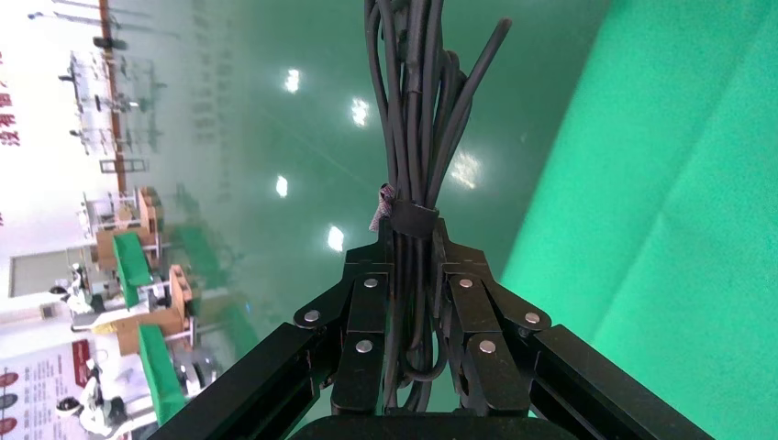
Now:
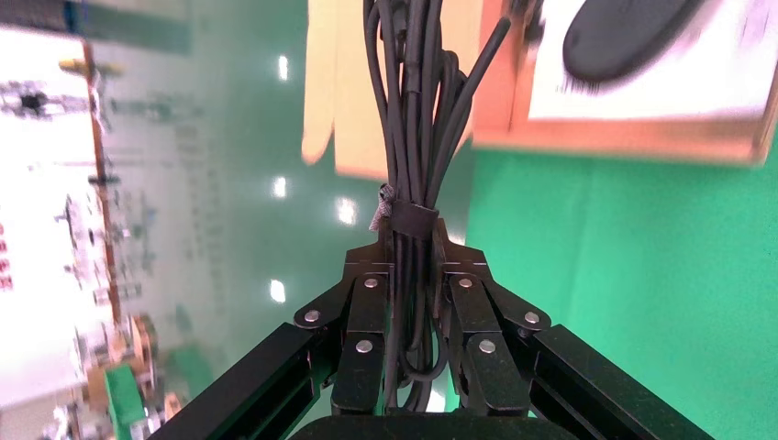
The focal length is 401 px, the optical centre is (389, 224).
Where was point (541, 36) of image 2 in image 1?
out of view
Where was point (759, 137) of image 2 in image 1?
out of view
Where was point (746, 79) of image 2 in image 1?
out of view
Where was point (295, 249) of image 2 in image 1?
[365, 84]
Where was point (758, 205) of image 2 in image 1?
out of view
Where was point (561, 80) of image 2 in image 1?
out of view
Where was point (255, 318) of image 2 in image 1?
[303, 164]
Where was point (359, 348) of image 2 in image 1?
on the gripper
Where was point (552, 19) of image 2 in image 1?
out of view
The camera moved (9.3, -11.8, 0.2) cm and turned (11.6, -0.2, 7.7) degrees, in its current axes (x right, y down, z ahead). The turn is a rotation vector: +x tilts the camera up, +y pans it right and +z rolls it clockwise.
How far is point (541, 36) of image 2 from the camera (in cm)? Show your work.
Same point in image 1: out of view, so can't triangulate
Depth ≈ 30.8 cm
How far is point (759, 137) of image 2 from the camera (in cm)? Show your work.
Same point in image 1: out of view, so can't triangulate
Depth ≈ 22.7 cm
